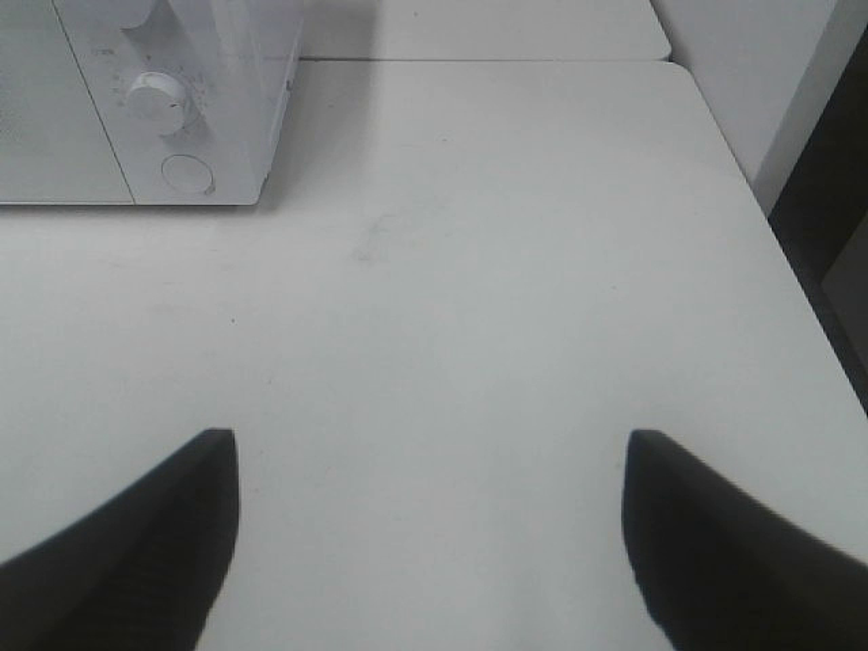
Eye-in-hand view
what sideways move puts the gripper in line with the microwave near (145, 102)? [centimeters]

17.6 left

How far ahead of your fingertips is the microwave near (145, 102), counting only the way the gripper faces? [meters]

0.352

